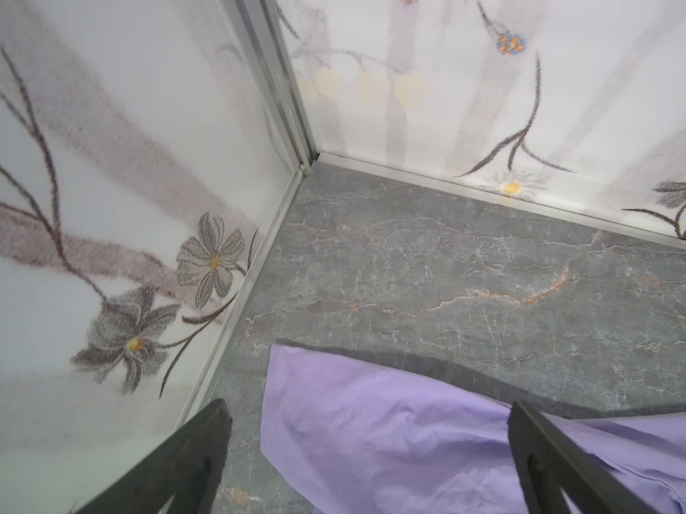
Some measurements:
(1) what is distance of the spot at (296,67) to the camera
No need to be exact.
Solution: roughly 33 cm
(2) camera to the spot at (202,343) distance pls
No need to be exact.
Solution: roughly 35 cm
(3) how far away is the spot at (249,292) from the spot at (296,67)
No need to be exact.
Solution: roughly 26 cm
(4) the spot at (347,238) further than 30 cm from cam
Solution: yes
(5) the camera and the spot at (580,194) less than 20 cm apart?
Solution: no
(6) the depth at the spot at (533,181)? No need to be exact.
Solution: roughly 37 cm
